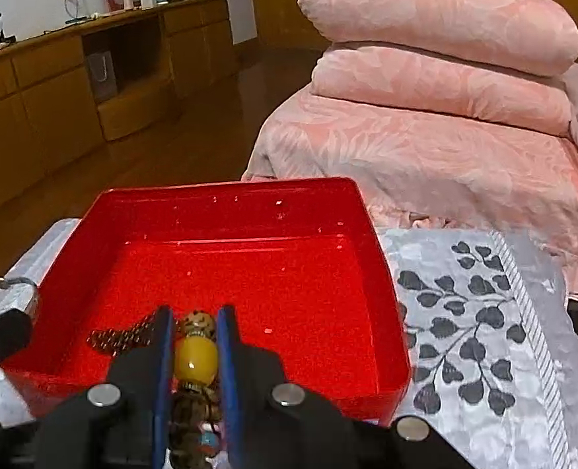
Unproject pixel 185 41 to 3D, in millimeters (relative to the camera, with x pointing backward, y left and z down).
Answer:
(-2162, 572, -1153)

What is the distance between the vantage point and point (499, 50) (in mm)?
700

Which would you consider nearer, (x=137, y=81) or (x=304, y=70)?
(x=137, y=81)

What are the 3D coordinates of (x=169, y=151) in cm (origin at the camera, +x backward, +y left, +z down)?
(-178.5, 54.3, -38.6)

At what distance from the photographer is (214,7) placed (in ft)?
7.76

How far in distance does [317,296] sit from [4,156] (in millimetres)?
1511

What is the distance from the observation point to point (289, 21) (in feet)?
11.65

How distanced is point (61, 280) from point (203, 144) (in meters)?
1.64

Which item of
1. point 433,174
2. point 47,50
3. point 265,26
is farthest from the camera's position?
point 265,26

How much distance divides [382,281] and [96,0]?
8.245 ft

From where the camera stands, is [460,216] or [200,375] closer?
[200,375]

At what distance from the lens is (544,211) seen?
0.62m

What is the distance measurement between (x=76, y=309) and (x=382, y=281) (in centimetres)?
24.4

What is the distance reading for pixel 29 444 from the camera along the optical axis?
0.06 meters

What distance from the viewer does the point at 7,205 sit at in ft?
4.68

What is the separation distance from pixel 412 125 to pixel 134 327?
27.10 inches

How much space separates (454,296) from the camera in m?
0.34

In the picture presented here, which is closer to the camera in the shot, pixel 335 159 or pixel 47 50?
pixel 335 159

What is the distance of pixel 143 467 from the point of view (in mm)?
59

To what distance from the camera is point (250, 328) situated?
317 mm

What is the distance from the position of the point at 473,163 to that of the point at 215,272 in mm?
542

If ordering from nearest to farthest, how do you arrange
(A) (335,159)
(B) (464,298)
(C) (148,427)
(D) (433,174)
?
(C) (148,427) → (B) (464,298) → (D) (433,174) → (A) (335,159)

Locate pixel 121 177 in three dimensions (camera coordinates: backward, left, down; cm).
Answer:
(-159.1, 69.9, -24.0)
